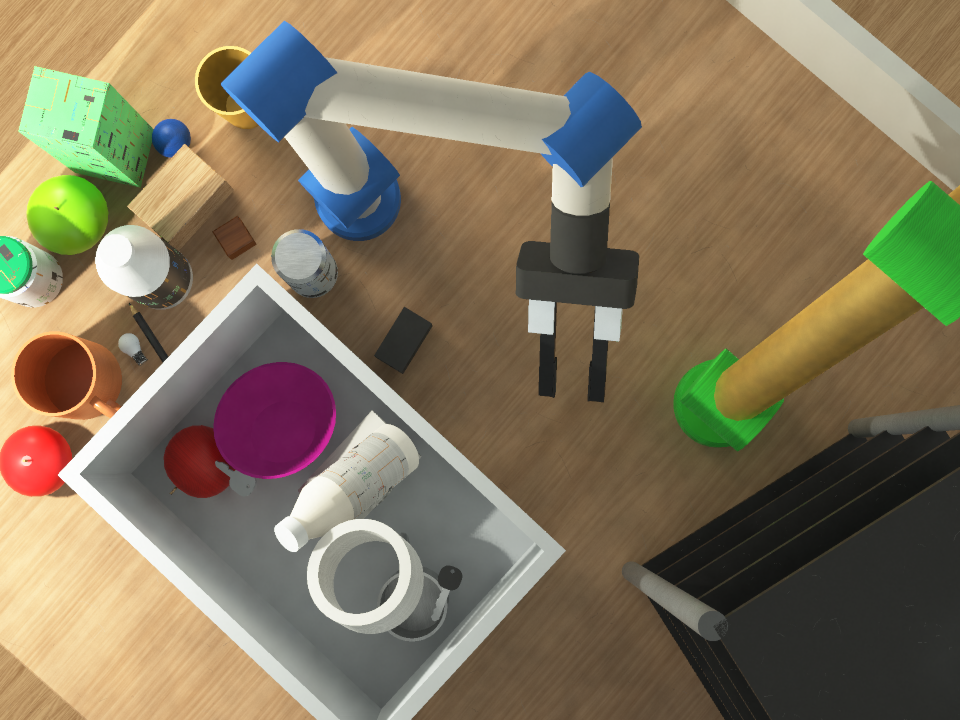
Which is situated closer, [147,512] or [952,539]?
[952,539]

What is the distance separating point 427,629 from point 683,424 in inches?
13.07

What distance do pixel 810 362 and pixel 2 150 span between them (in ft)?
5.114

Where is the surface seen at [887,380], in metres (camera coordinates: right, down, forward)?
(0.422, 0.021, 1.681)

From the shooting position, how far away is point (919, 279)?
43.30 inches

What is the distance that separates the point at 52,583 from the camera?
65.66 inches

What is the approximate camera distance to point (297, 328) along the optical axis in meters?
1.682

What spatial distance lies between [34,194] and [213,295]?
0.205 meters

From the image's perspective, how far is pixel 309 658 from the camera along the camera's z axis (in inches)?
62.14

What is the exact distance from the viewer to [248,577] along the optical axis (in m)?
1.665

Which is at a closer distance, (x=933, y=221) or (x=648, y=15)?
(x=933, y=221)

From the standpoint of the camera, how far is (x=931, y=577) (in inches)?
42.75

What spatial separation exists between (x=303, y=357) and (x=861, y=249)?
591 millimetres

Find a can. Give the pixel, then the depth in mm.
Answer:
[304, 263], 1555 mm

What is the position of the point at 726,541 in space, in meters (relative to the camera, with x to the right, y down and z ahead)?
(0.230, 0.170, 1.518)

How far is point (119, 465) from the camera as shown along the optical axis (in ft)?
5.197

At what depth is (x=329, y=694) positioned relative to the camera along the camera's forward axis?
1.503m
